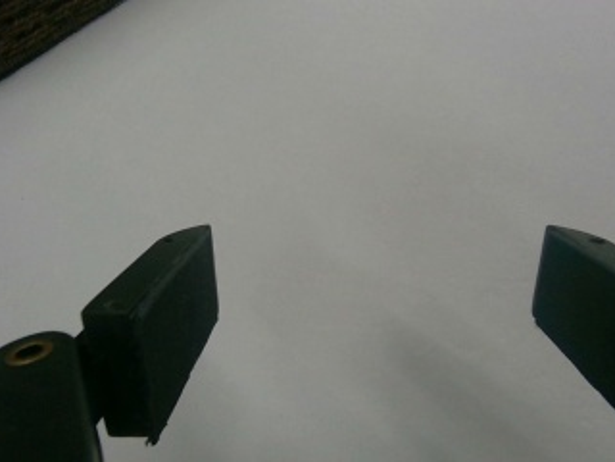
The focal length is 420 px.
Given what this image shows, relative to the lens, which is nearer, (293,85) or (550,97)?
(550,97)

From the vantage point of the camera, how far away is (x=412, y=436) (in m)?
0.133

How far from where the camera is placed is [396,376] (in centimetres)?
14.4

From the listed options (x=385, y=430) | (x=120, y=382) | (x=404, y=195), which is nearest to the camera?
(x=120, y=382)

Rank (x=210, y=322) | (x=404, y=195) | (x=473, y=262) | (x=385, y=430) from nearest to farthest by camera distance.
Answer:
(x=210, y=322) < (x=385, y=430) < (x=473, y=262) < (x=404, y=195)

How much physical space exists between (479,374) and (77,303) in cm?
16.6

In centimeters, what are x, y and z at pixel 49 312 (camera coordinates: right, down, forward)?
(-11.2, 3.5, 18.8)

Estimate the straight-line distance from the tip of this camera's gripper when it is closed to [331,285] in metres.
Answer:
0.058

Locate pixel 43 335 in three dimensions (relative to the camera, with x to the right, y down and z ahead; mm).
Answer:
(-42, 17, 69)

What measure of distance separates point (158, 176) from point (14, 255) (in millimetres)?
77

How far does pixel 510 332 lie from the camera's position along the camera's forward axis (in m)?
0.143

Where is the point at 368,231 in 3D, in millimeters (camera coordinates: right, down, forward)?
(26, 0, 176)

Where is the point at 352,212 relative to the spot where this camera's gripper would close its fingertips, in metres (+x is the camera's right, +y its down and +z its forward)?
(0.004, -0.014, 0.071)

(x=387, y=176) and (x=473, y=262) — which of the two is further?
(x=387, y=176)

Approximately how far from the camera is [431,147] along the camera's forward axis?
0.630 feet

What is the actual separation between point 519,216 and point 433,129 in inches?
2.35

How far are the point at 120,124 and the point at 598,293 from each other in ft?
0.805

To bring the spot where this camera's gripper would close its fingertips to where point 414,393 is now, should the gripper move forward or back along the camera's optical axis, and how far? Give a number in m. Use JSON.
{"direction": "forward", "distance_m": 0.028}

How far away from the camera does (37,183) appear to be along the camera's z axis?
232 millimetres

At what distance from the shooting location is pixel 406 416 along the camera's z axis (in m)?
0.137

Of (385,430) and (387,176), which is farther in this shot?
(387,176)

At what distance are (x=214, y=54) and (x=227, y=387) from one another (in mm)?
200

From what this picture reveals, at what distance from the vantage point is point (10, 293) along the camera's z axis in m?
0.198

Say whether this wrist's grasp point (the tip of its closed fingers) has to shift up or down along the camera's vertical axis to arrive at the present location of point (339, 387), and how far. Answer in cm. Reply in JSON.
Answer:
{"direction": "down", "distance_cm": 4.9}

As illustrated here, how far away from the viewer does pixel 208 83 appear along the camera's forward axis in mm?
249

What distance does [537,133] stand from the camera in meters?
0.184

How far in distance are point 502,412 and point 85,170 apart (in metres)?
0.226
